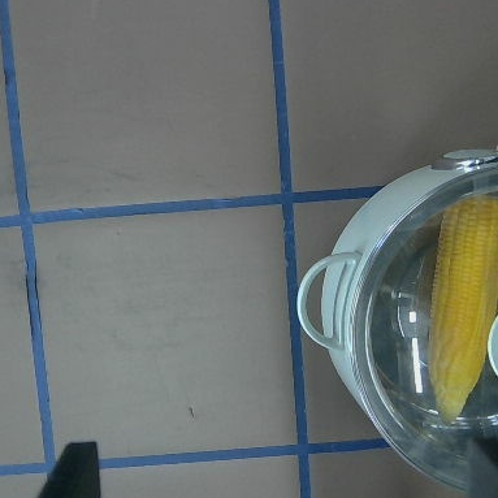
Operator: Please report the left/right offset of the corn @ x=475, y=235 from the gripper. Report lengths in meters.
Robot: Right 0.174 meters.
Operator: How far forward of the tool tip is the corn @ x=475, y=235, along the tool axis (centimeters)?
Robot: 30.4 centimeters.
